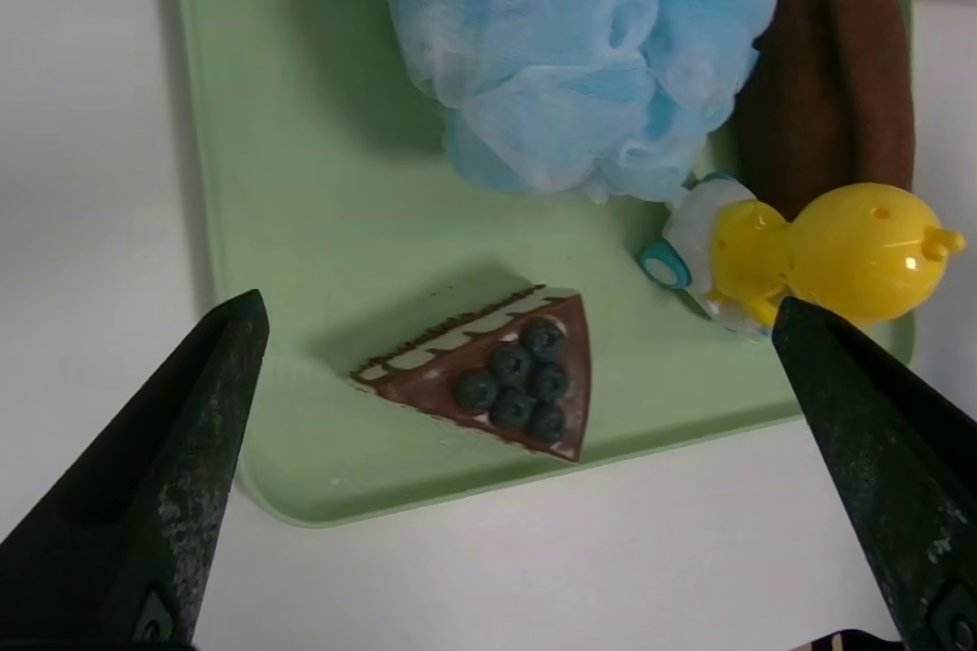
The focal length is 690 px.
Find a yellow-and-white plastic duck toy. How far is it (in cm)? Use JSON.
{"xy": [855, 255], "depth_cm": 24.5}
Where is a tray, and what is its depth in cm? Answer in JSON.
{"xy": [378, 247], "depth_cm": 28.3}
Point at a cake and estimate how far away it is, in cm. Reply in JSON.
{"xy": [492, 370], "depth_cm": 25.2}
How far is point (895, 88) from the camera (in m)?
0.298
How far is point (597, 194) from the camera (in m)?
0.262
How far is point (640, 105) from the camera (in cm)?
21.7
